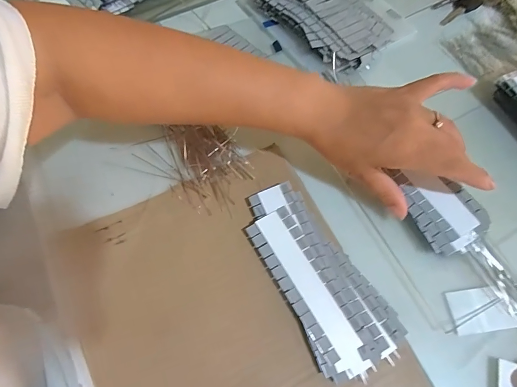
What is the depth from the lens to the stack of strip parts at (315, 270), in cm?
27.9
